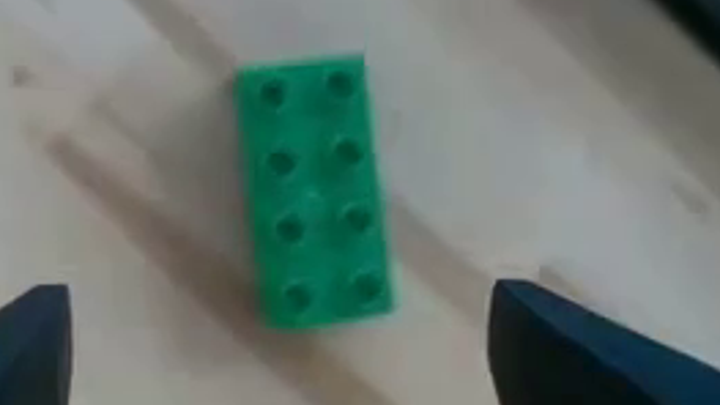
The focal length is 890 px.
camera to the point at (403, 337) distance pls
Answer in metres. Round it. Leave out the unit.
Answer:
0.24
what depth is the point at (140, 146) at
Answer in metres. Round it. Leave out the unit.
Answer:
0.22
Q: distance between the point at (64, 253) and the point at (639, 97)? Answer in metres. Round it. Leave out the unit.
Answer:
0.16
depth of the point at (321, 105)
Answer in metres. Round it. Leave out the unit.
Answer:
0.21
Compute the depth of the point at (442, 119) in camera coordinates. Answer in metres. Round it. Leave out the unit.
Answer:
0.24
